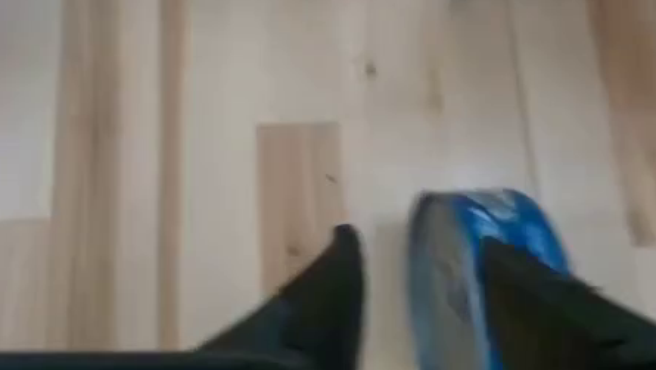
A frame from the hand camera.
(1) how about point x=478, y=67, is it farther than 6 inches from the camera
Solution: yes
(2) Are the camera and point x=167, y=344 separated by more than 10 inches?
Solution: no
(3) Tell me how far into the scene point x=99, y=112 sits, measured from the camera. Use inches.
Solution: It's 8.9 inches away.
(4) Using depth, how far is point x=167, y=344 from point x=15, y=39, in inches?
Solution: Just about 6.1 inches.
(5) Determine whether point x=226, y=319 is located at a distance greater than 20 inches from the camera.
Solution: no
(6) Find the distance between point x=130, y=198 and the camera. Use inches.
Solution: Roughly 8.6 inches from the viewpoint.
